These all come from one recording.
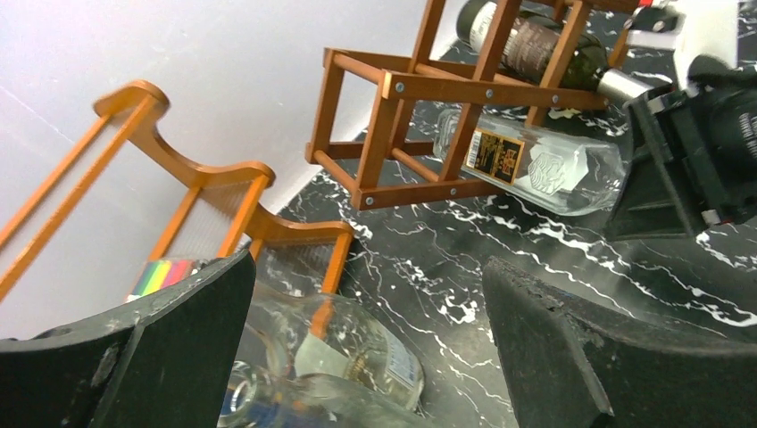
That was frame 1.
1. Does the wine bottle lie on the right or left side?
right
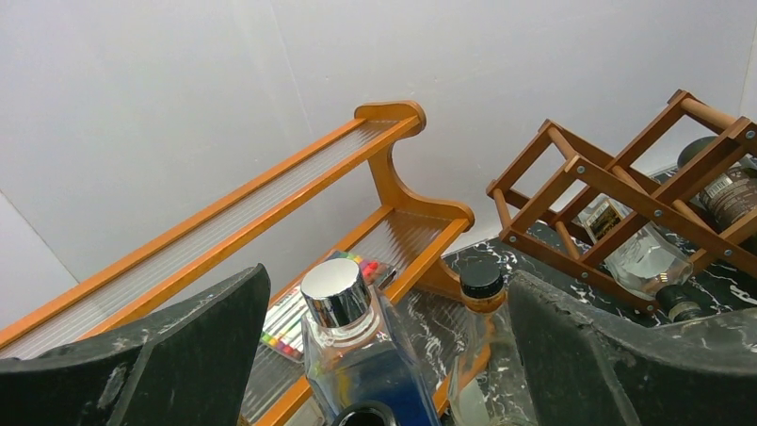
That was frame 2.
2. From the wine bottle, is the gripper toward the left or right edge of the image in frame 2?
left
